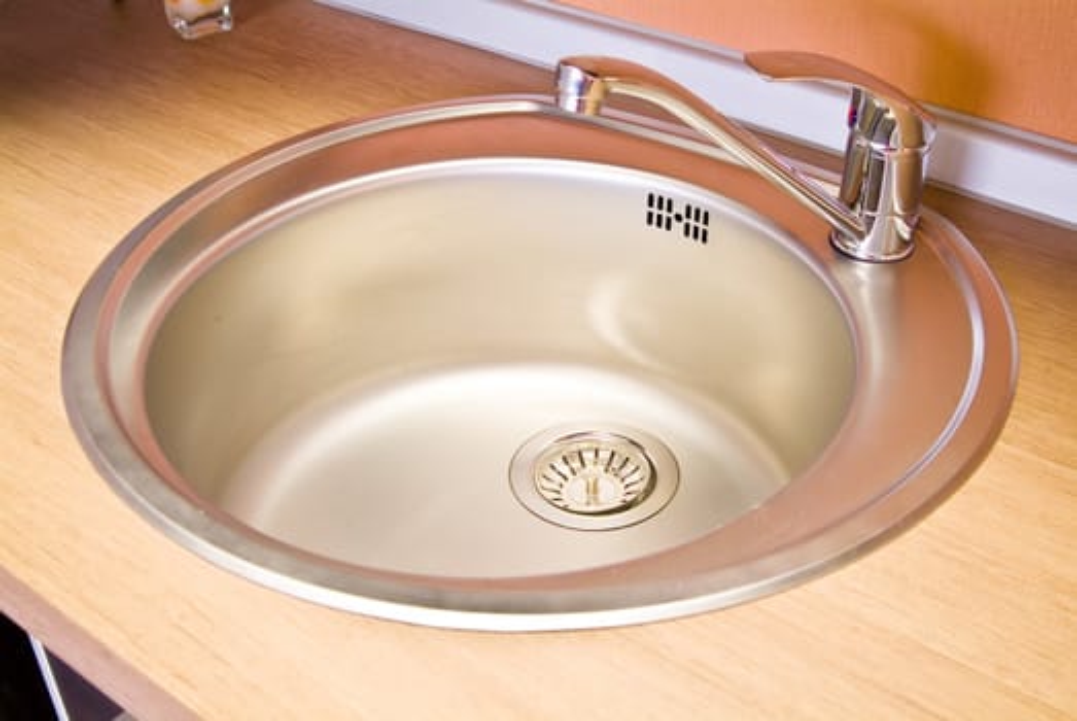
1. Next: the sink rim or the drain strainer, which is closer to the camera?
The closer one is the sink rim.
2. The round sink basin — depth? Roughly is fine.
Maybe 136 cm.
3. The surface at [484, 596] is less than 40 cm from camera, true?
No
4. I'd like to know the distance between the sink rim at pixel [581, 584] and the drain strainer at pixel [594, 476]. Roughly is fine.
About 32 cm, straight-line.
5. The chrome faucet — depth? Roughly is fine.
I'd estimate 114 cm.
